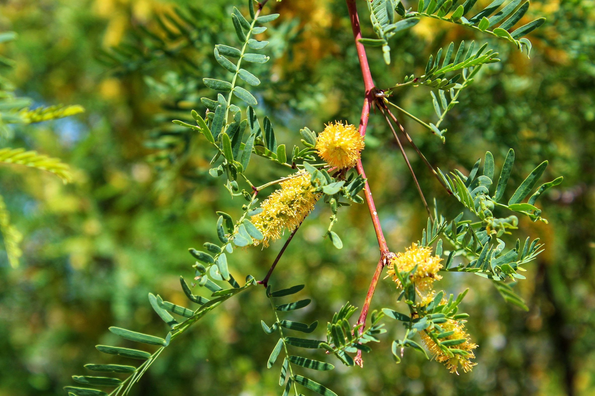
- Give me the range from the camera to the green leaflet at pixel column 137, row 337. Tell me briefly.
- The depth is 0.166 m.
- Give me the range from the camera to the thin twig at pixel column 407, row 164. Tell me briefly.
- The depth is 0.180 m.
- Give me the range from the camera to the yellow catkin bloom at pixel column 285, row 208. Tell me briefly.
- The depth is 0.167 m.
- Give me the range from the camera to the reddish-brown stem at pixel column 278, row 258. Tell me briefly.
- The depth is 0.165 m.
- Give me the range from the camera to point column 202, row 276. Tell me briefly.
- The depth is 0.162 m.
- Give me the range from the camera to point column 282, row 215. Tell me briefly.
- The depth is 0.168 m.
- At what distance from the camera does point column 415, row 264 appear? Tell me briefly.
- 0.154 m, roughly.
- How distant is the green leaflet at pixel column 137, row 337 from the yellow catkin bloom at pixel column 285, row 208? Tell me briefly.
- My estimate is 0.061 m.
